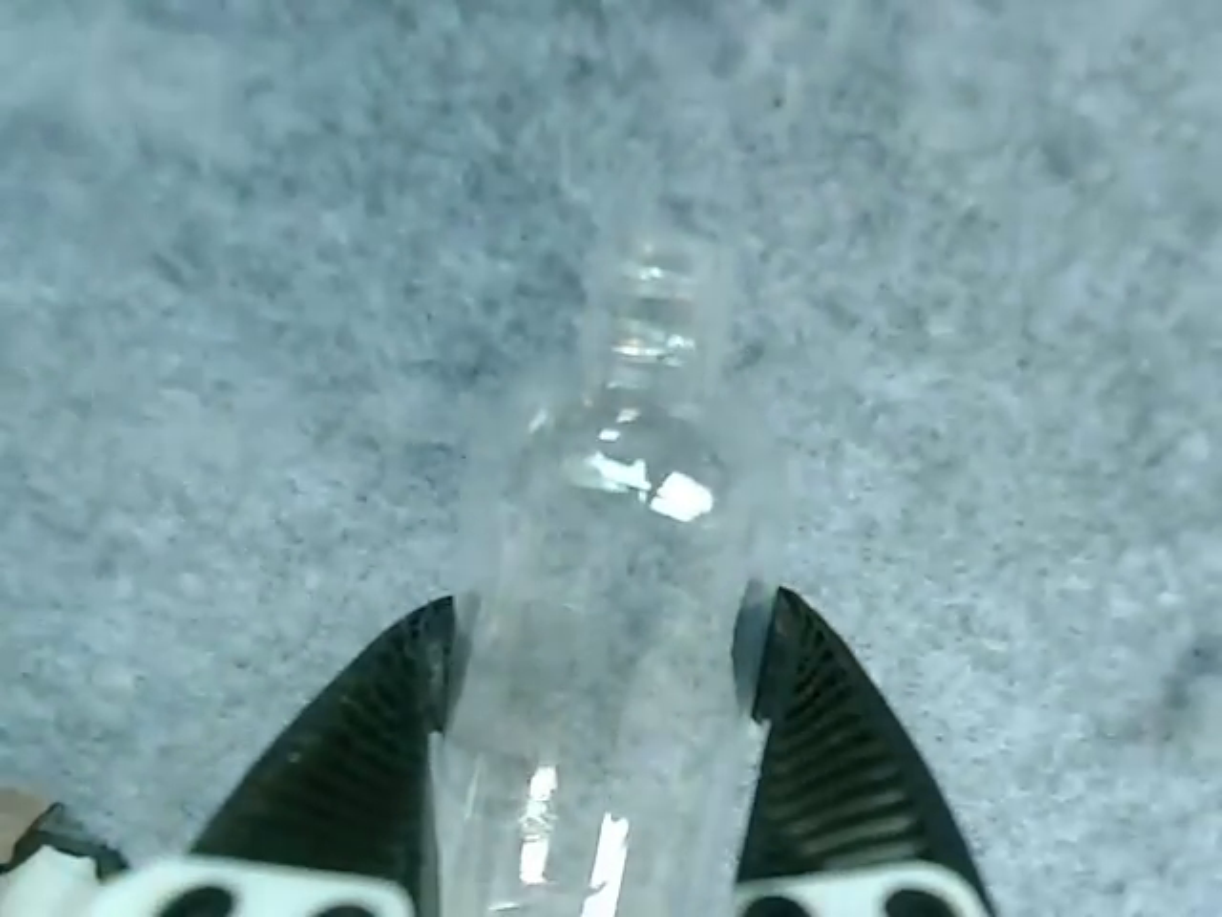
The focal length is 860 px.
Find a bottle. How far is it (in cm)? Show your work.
Location: (596, 759)
Opposite edges: (482, 567), (758, 585)
Size in the image = sqrt((758 - 482)**2 + (585 - 567)**2) = 277 px
True size ~ 4.1 cm
Distance = focal length * true size / size in the image = 860 * 4.1 / 277 = 12.7 cm
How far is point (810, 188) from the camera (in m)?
0.11
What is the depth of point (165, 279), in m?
0.12
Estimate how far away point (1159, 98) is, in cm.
10.7
